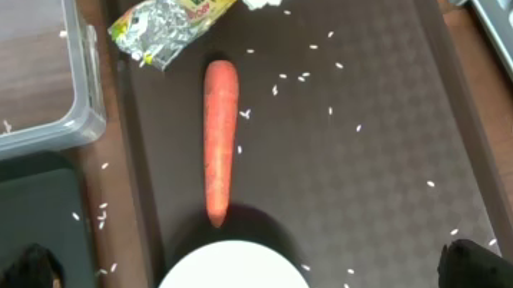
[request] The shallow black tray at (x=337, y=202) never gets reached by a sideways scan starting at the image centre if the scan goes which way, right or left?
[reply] left
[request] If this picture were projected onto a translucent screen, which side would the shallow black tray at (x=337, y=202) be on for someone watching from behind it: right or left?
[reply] left
